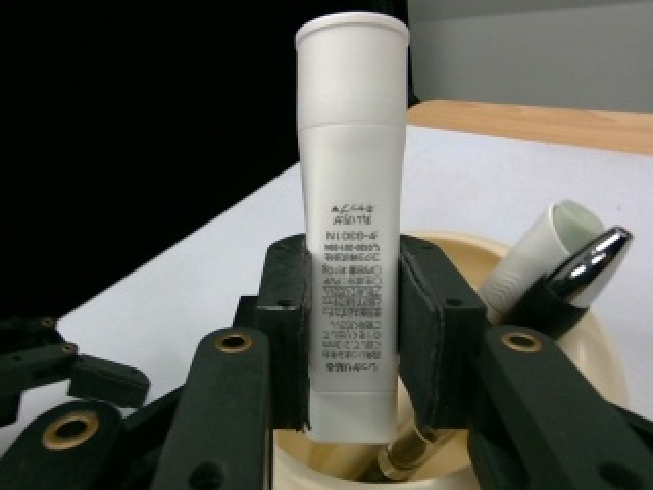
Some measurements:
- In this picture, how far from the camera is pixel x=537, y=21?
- 126cm
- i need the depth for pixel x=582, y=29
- 120cm
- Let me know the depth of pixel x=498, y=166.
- 34cm
